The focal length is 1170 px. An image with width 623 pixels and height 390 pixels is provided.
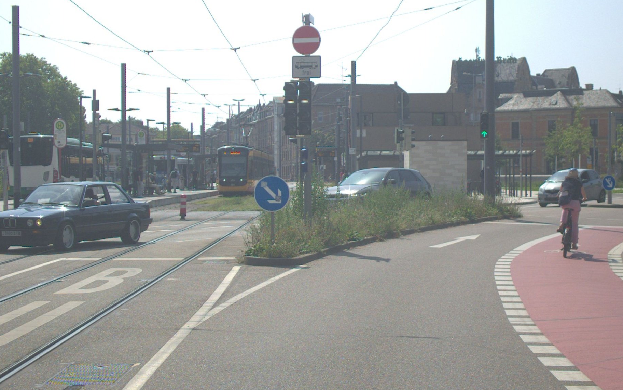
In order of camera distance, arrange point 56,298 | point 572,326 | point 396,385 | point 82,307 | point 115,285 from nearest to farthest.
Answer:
point 396,385, point 572,326, point 82,307, point 56,298, point 115,285

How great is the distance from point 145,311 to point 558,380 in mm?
5244

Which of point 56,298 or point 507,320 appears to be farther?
point 56,298

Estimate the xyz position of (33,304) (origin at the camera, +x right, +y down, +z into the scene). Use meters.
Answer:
(-3.09, 1.20, 12.99)

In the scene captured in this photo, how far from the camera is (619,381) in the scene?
871 centimetres

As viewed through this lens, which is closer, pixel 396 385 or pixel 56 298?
pixel 396 385

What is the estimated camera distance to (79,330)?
1100 centimetres

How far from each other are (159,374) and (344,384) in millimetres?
1359

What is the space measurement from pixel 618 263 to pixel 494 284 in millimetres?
4691

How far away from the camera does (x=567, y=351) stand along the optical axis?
10.2 metres

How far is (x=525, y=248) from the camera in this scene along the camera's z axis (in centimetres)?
2331

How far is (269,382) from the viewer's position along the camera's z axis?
8318 millimetres

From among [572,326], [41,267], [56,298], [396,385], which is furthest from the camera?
[41,267]

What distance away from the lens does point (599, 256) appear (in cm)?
2157

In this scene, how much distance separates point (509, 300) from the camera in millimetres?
14209

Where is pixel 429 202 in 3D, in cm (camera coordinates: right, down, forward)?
(324, 21, 3218)

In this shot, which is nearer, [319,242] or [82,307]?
[82,307]

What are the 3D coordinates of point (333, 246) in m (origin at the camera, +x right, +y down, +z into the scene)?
(0.39, 0.92, 21.02)

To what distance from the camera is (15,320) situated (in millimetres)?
11621

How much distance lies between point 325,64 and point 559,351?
14.1 m

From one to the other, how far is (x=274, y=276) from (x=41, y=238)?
7538 millimetres

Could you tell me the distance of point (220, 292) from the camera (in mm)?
14549

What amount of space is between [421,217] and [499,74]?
370 inches
